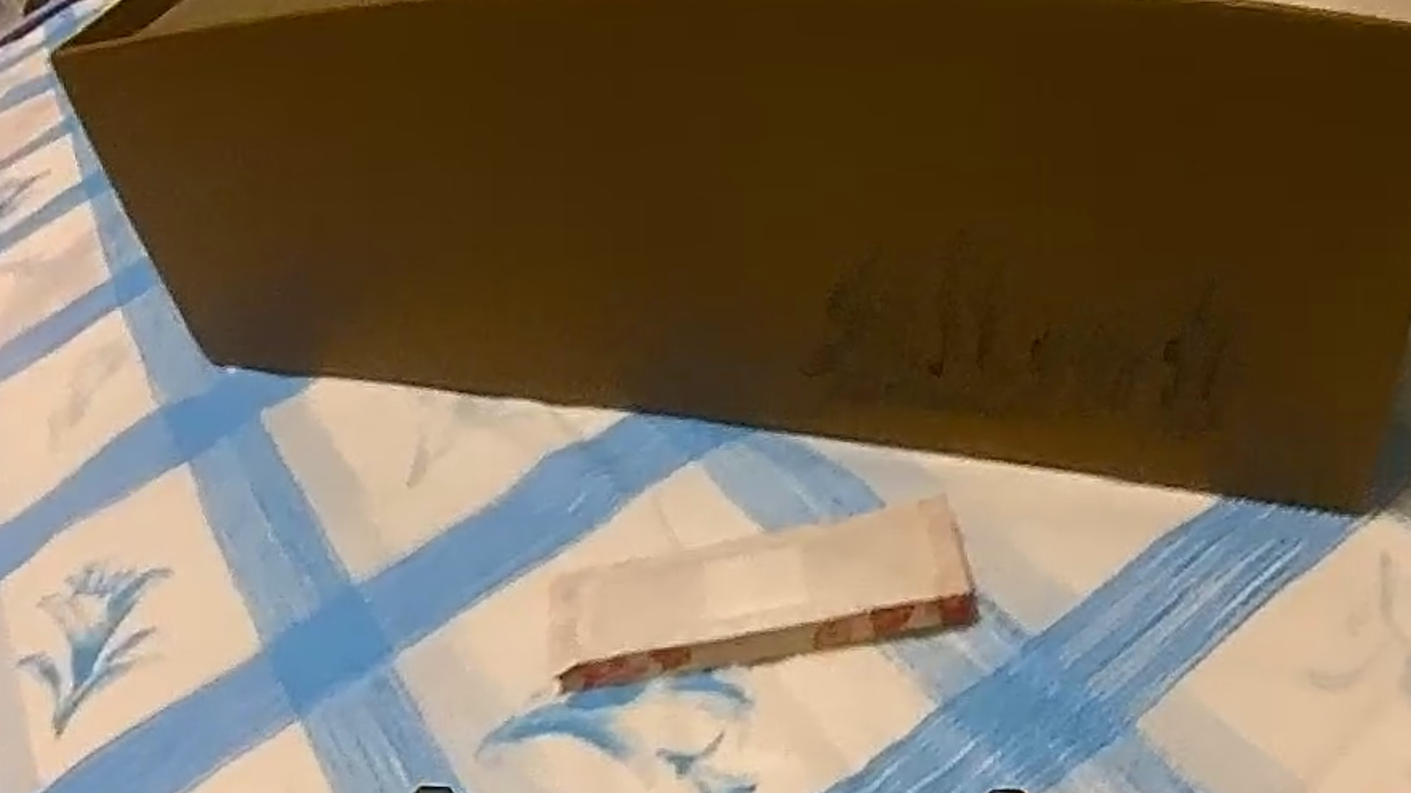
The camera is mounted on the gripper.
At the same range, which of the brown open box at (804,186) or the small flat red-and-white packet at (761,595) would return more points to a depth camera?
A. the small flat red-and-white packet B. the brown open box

B. the brown open box

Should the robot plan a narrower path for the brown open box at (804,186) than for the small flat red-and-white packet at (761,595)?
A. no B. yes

A. no

